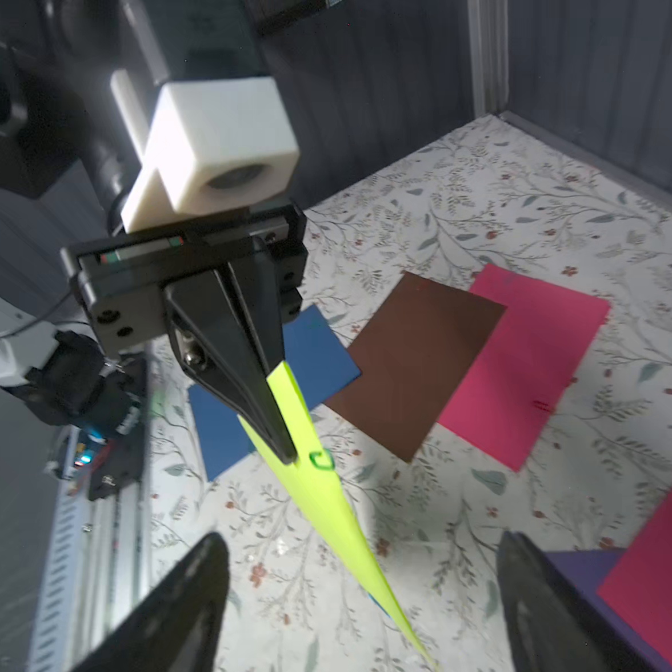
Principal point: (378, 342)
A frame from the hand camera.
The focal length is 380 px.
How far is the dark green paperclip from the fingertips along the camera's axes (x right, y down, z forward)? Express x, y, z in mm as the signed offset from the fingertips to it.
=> (-20, -10, 47)
